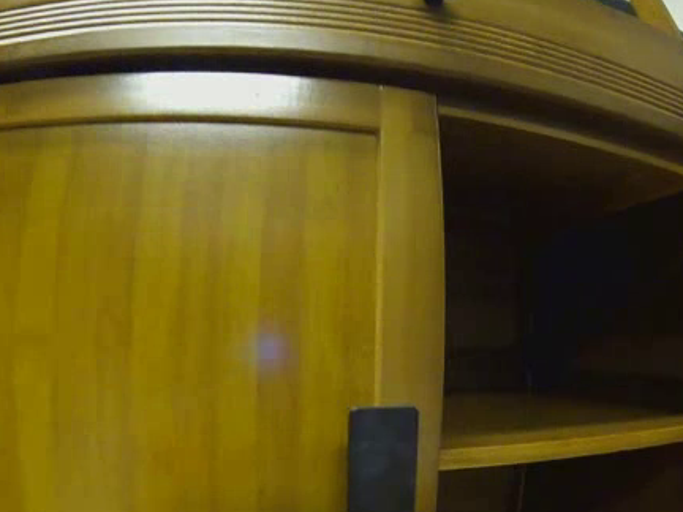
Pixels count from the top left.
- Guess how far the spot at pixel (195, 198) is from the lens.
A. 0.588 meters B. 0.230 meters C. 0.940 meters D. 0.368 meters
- B
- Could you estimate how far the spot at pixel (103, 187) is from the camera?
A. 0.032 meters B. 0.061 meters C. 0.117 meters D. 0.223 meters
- D
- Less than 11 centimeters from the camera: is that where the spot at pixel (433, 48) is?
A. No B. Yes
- A
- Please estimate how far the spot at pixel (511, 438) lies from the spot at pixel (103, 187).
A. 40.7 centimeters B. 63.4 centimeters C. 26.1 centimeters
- C
